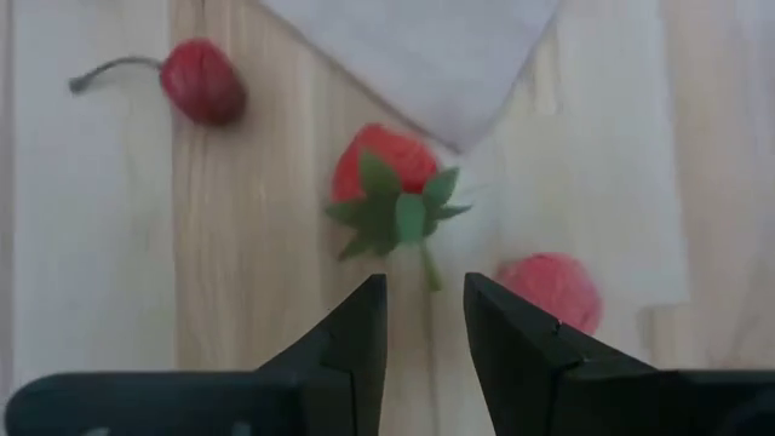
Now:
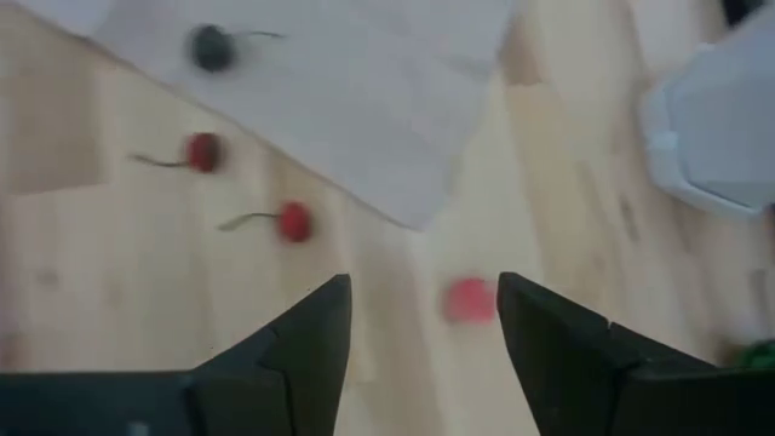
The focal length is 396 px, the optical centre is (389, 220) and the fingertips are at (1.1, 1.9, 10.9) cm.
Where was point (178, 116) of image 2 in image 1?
out of view
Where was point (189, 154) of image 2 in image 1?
out of view
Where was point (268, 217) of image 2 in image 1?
[153, 68]
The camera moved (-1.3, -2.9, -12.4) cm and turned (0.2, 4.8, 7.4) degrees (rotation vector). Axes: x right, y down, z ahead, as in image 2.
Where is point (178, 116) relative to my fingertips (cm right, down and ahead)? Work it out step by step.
Match in image 1: out of view, so can't triangulate
Estimated depth ≈ 23.6 cm
Right of the camera ≈ -12.7 cm
Down from the camera ≈ -6.3 cm
From the fingertips = (right, down, depth) − fingertips = (-12.7, -6.3, 23.6) − (1.1, 1.9, 10.9) = (-13.8, -8.2, 12.7) cm
Is that point where the fingertips would close? no
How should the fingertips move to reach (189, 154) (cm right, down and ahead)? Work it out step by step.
Match in image 1: out of view, so can't triangulate
Estimated depth ≈ 22.4 cm
Right of the camera = (x − centre x) × depth / focal length = (189 − 389) × 22.4 / 396 = -11.3 cm
Down from the camera = (y − centre y) × depth / focal length = (154 − 220) × 22.4 / 396 = -3.7 cm
From the fingertips = (right, down, depth) − fingertips = (-11.3, -3.7, 22.4) − (1.1, 1.9, 10.9) = (-12.4, -5.6, 11.5) cm
Is that point where the fingertips would close? no
